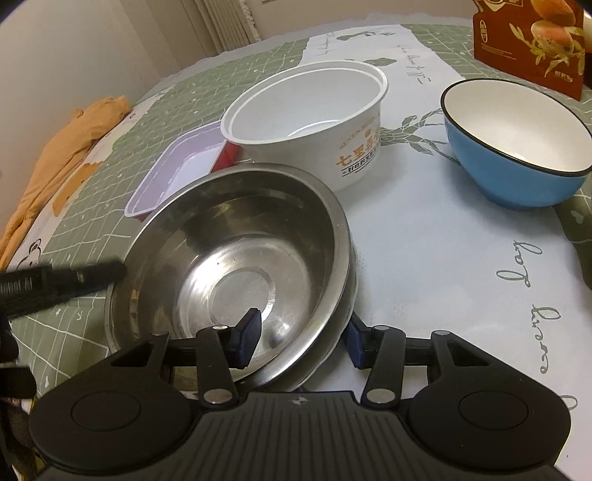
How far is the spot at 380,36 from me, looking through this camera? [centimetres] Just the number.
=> 53
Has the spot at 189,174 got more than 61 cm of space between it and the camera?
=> no
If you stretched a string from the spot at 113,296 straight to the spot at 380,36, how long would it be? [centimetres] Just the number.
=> 76
